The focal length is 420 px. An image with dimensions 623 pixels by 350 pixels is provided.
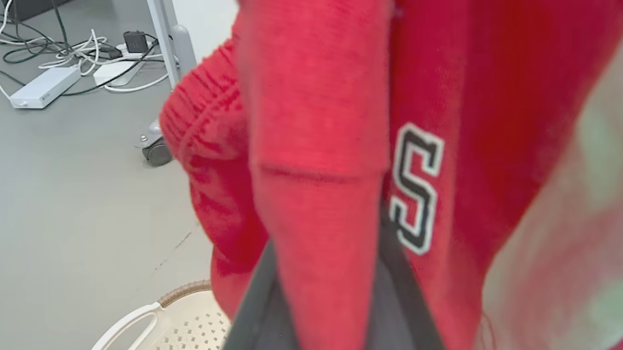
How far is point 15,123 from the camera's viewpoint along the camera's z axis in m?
1.10

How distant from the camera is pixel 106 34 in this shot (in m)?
1.60

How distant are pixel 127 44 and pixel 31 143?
46.3cm

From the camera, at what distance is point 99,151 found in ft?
3.21

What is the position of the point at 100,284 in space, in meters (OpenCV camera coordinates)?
(-0.338, 0.176, 0.699)

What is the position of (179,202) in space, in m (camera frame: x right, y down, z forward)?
(-0.256, 0.051, 0.827)

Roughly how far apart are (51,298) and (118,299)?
0.11 meters

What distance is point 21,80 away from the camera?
1.30 metres

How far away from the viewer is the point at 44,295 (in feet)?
2.27

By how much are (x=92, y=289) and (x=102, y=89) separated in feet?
2.34

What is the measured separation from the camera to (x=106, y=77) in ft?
4.05

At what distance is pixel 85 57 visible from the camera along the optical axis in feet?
4.40

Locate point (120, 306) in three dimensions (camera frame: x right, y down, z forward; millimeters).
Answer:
(-292, 200, 666)

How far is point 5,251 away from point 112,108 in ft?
1.54

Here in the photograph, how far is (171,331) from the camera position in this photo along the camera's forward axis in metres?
0.50

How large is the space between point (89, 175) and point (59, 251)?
0.678 feet

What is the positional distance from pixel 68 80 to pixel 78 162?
0.44 metres

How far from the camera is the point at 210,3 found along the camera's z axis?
0.81 meters
